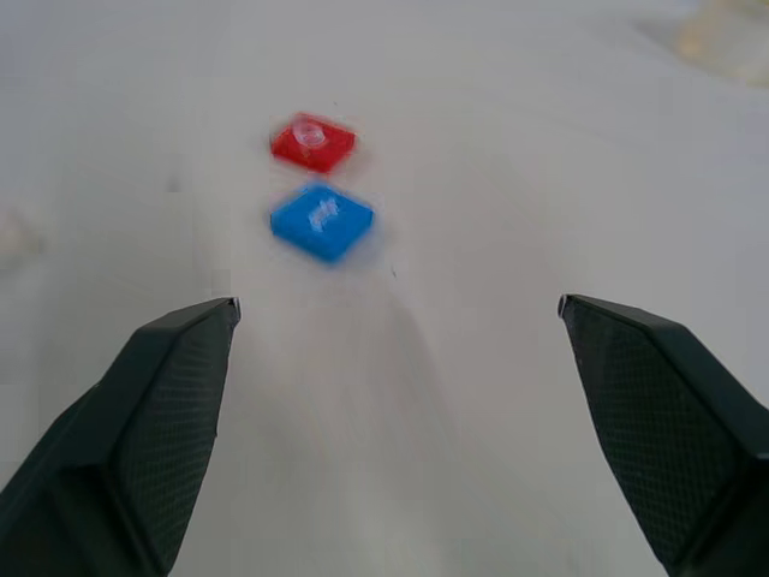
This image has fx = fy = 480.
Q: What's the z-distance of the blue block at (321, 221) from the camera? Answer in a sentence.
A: In this image, the depth of the blue block at (321, 221) is roughly 19.5 centimeters.
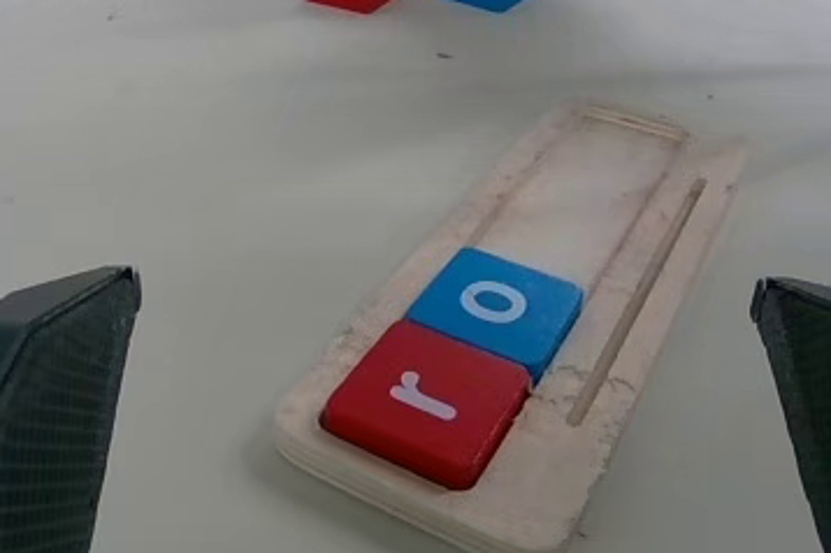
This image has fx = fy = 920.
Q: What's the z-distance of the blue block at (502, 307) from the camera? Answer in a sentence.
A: In this image, the depth of the blue block at (502, 307) is roughly 18.8 centimeters.
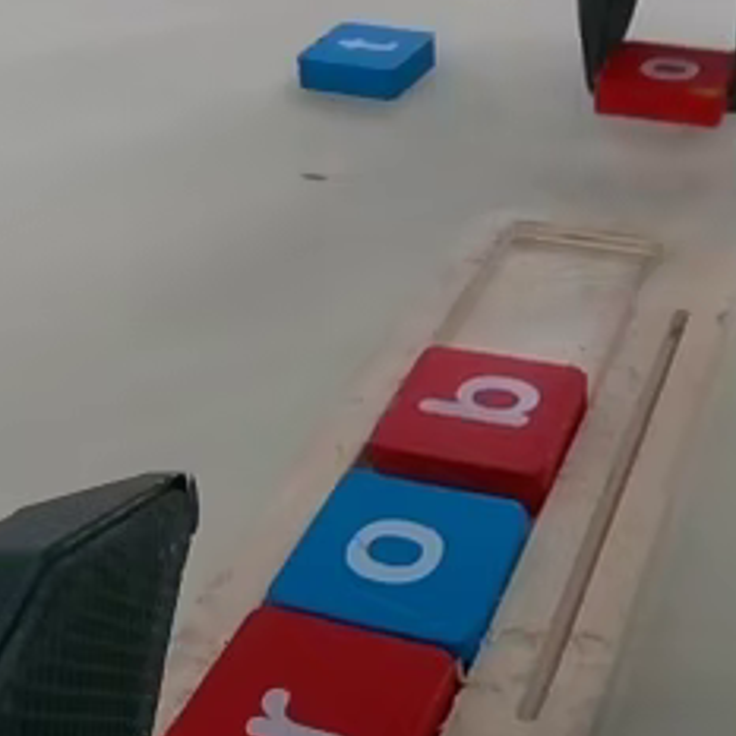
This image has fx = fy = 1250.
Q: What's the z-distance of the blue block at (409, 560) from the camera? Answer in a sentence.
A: In this image, the depth of the blue block at (409, 560) is roughly 17.3 centimeters.
